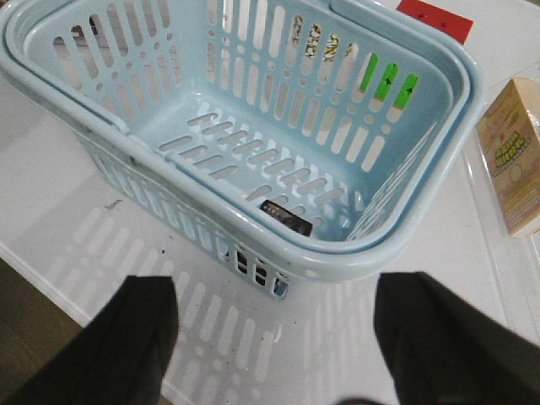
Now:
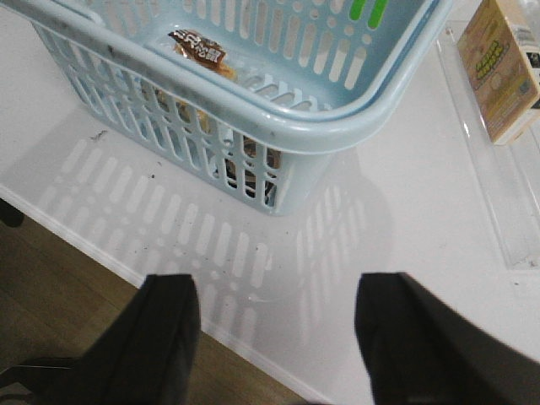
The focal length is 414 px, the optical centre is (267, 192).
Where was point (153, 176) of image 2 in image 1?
[163, 251]
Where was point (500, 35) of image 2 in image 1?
[521, 128]
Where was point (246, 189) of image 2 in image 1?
[256, 276]
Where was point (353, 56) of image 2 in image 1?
[371, 142]
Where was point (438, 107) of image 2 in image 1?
[455, 192]
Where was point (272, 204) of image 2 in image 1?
[282, 294]
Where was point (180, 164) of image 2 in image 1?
[192, 241]
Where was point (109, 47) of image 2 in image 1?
[131, 157]
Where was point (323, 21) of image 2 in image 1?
[343, 107]
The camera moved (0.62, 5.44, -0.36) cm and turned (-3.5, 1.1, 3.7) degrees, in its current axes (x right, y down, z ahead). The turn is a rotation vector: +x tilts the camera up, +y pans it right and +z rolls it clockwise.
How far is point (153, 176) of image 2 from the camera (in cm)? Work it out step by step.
In image 1: (163, 251)
Lens distortion: small
Corrected for the turn = (163, 251) rotated by (3.5, -1.1, -3.7) degrees = (159, 232)
Disparity in y = 232 − 176 = 56 px
Pixels from centre = 232 − 192 = 40 px
Depth = (focal length × move down − pixels from centre × move ahead) / disparity = (414 × 5.44 − 40 × (-0.36)) / 56 = (2252.16 − (-14.4)) / 56 = 2266.56 / 56 = 40.5 cm
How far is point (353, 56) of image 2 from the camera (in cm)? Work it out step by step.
In image 1: (371, 142)
Lens distortion: small
Corrected for the turn = (371, 142) rotated by (3.5, -1.1, -3.7) degrees = (359, 110)
Disparity in y = 110 − 56 = 54 px
Pixels from centre = 110 − 192 = -82 px
Depth = (focal length × move down − pixels from centre × move ahead) / disparity = (414 × 5.44 − (-82) × (-0.36)) / 54 = (2252.16 − 29.52) / 54 = 2222.64 / 54 = 41.2 cm
